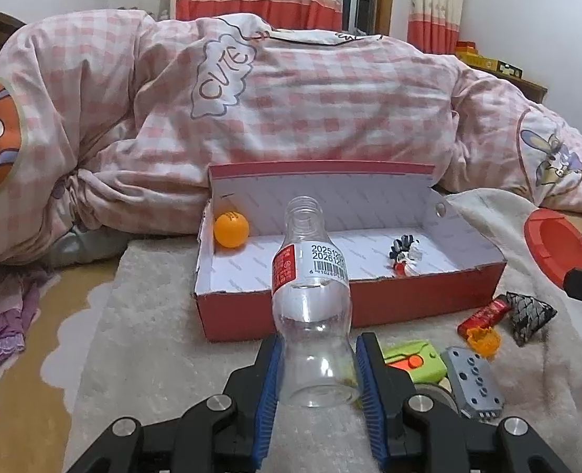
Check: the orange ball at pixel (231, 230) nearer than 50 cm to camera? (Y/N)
Y
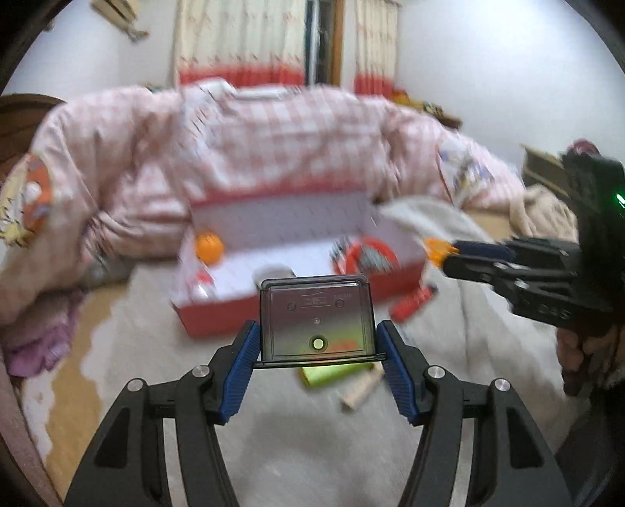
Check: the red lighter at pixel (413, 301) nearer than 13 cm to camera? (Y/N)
N
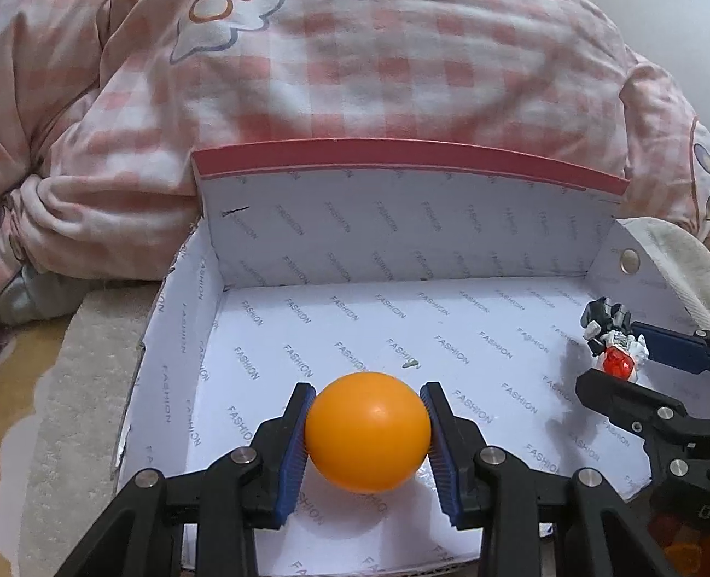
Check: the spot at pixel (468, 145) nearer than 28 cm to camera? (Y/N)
Y
